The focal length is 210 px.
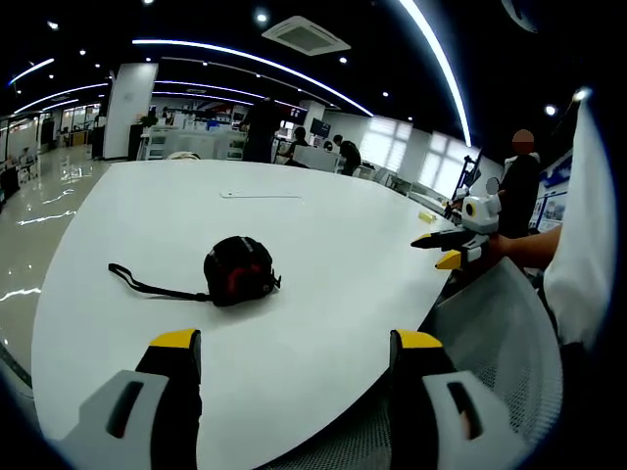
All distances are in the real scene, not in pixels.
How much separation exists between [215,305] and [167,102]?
747.5 centimetres

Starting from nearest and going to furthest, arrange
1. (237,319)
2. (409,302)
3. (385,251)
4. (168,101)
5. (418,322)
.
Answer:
(237,319) < (418,322) < (409,302) < (385,251) < (168,101)

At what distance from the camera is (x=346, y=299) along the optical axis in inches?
12.91

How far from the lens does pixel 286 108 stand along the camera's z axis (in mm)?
3369

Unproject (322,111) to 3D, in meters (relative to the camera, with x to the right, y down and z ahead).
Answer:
(0.675, -4.785, 6.727)

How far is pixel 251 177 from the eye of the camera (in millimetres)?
853

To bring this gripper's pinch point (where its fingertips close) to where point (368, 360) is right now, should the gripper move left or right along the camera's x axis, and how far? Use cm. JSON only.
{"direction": "right", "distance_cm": 7.9}

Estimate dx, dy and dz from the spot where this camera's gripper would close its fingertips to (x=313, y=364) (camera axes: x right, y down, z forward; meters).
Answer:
(0.007, 0.088, 0.091)

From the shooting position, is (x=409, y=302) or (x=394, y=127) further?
(x=394, y=127)

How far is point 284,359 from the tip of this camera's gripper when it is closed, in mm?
122

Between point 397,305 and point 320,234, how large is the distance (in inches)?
10.27

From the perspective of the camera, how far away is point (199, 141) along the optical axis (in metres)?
1.093

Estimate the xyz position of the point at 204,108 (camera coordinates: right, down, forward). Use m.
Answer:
(-3.283, -4.236, 5.177)

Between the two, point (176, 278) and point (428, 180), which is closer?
point (176, 278)

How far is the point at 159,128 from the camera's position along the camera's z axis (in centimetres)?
223.3

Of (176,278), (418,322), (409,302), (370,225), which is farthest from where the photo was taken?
(370,225)

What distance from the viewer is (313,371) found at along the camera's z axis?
0.648 feet

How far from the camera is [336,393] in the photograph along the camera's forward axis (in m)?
0.177

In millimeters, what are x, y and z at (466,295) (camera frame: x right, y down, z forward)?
(314, 111, 298)

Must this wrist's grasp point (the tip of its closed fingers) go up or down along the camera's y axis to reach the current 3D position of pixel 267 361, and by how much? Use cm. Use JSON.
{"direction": "down", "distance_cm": 7.8}

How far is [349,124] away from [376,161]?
188.4 cm

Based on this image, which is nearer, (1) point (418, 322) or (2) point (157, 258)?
(2) point (157, 258)

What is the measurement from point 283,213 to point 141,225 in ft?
1.233

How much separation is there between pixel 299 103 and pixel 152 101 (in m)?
5.278

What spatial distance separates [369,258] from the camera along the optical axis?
1.581ft

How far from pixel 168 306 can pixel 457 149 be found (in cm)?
648.0

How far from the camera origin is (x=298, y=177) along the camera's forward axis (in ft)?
3.608
